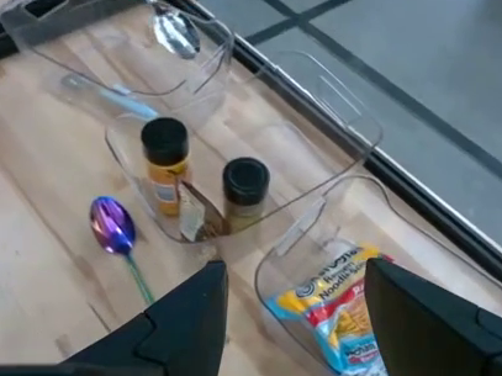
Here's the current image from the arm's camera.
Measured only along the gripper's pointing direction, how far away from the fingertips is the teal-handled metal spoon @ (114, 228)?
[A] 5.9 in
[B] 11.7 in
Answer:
[B] 11.7 in
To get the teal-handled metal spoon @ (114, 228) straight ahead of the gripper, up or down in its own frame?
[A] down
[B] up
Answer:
[A] down
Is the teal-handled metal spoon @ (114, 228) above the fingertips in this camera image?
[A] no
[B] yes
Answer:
[B] yes
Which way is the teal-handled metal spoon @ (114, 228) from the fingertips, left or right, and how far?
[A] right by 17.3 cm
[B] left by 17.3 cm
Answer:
[B] left by 17.3 cm
